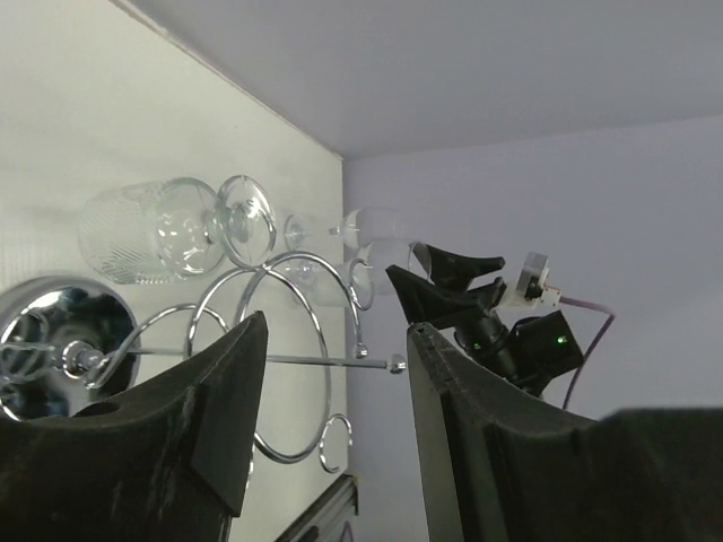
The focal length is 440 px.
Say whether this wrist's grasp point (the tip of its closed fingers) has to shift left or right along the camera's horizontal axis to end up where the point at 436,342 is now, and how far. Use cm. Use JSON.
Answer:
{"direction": "right", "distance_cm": 2.6}

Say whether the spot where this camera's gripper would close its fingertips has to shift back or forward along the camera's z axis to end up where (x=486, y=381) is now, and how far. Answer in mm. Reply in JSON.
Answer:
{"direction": "back", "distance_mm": 58}

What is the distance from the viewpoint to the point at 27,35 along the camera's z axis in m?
0.373

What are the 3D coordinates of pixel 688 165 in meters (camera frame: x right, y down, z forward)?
(0.593, -0.203, 0.800)

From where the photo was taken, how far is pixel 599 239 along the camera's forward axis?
0.856m

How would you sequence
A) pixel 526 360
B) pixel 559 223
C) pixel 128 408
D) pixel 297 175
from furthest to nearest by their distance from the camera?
pixel 559 223, pixel 297 175, pixel 526 360, pixel 128 408

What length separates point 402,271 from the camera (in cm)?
53.9

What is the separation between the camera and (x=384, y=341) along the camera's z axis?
101.1 centimetres

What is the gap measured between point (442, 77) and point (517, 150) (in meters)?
0.332

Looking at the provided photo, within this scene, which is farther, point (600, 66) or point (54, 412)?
point (600, 66)

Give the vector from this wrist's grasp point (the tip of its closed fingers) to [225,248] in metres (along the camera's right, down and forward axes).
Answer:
(-0.075, -0.035, 0.108)

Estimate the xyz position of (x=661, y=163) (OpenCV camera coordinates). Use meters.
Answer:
(0.555, -0.212, 0.817)

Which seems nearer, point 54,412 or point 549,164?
point 54,412

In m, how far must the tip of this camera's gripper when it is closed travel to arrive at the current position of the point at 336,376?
0.847

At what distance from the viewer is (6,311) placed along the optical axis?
13.64 inches

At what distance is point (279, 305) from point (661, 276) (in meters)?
0.698

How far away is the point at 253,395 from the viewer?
0.334 ft

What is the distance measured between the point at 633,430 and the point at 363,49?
2.086 ft

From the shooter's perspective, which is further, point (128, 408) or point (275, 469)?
point (275, 469)

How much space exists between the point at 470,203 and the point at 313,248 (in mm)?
355

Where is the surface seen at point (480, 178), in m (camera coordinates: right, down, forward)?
(0.250, -0.209, 0.950)

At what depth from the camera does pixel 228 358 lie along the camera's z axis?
107 millimetres

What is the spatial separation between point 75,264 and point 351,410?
0.745 m

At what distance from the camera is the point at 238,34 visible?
1.784 feet

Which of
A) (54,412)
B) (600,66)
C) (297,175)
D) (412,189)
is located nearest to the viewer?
(54,412)

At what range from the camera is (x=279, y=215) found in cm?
75.8

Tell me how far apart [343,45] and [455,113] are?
28.9cm
